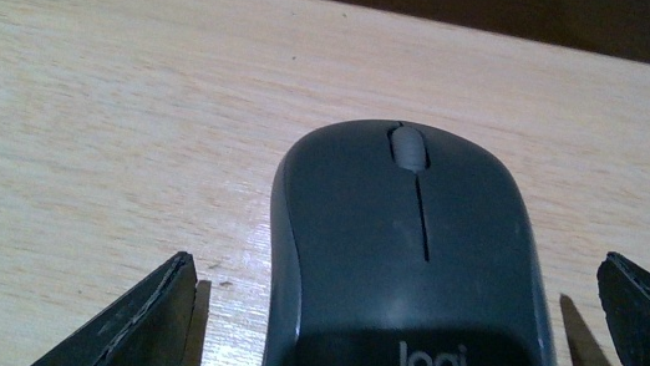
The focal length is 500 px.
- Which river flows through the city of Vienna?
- The Danube flows through Vienna.
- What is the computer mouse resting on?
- The mouse is resting on a pale wooden surface.
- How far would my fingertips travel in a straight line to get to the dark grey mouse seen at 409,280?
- 0.5 inches.
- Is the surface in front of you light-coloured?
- Yes, it is.
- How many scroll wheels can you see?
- You can see one scroll wheel.
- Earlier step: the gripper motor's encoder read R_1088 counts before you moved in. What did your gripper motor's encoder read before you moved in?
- R_1088 counts
